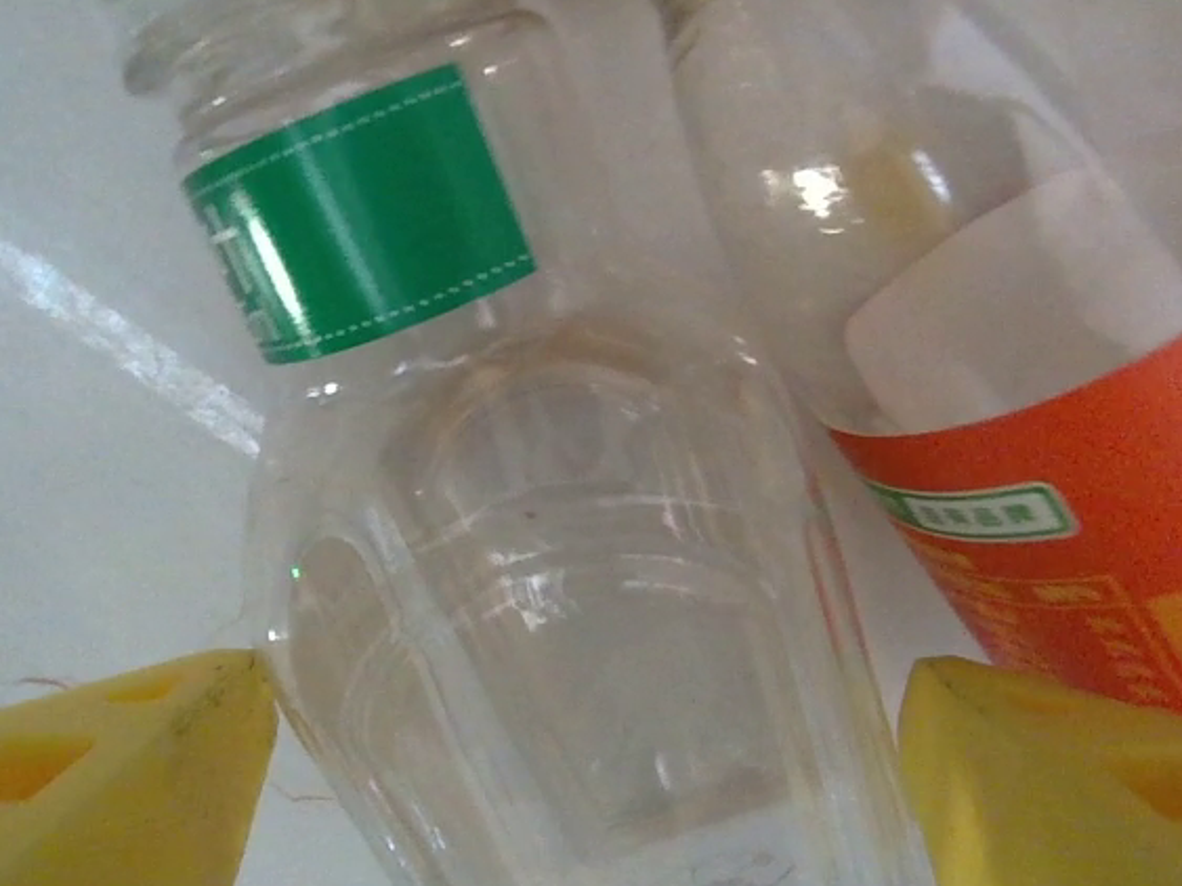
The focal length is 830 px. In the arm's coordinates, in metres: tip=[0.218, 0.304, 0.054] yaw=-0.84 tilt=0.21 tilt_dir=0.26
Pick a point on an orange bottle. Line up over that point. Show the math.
Orange bottle: pixel (1084, 502)
Where the gripper would land: (561, 532)
Gap right in the picture ≈ 0.043 m
Gap up in the picture ≈ 0.030 m
Picture right, in the arm's axes = (cos(yaw), sin(yaw)) = (cos(-0.84), sin(-0.84)) = (0.667, -0.745)
Picture up, in the arm's axes = (-sin(yaw), cos(yaw)) = (0.745, 0.667)
Move = gap right * picture right + gap up * picture up = 0.043 * (0.667, -0.745) + 0.030 * (0.745, 0.667) = (0.051, -0.012) m
New position = tip + move = (0.218, 0.304) + (0.051, -0.012) = (0.269, 0.292) m
Length of the move = sqrt(0.051^2 + (-0.012)^2) = 0.052 m
Lined up already (within 0.02 m)? 0.052 >= 0.02, so no
